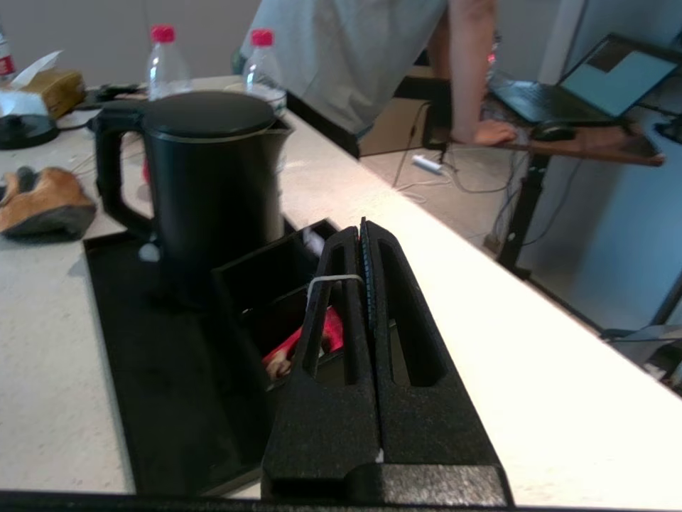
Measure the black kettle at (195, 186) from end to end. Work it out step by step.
Physical size ≈ 19.9 cm
Edge pixels: (190, 93), (203, 296)
Size in the image = √((203 − 190)² + (296 − 93)²) = 203 px
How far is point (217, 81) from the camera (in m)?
1.207
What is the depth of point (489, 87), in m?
1.310
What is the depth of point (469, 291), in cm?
51.4
